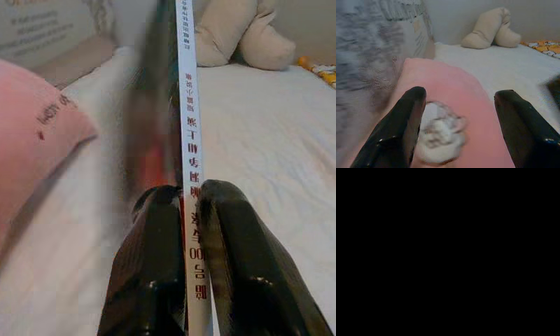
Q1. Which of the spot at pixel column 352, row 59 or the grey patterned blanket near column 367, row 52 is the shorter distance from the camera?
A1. The closer one is the spot at pixel column 352, row 59.

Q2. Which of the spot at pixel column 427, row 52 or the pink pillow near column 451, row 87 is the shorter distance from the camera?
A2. The closer one is the pink pillow near column 451, row 87.

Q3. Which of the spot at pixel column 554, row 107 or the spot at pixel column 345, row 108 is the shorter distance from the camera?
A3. The closer one is the spot at pixel column 345, row 108.

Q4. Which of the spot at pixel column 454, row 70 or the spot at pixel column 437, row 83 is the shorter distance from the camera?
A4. The closer one is the spot at pixel column 437, row 83.

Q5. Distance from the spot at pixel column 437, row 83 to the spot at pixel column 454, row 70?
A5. They're about 4.8 inches apart.

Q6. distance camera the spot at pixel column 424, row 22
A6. About 36.8 inches from the camera.

